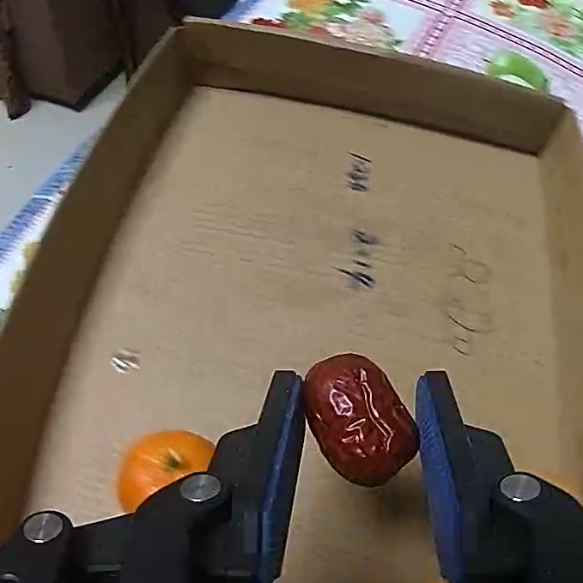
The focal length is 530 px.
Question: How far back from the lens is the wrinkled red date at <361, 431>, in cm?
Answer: 11.0 centimetres

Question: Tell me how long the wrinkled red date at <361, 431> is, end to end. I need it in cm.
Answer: 3.2 centimetres

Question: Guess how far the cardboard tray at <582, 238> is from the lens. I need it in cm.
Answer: 21.6 centimetres

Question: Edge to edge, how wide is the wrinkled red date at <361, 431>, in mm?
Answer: 21 millimetres

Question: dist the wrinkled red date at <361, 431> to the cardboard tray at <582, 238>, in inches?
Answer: 5.9 inches

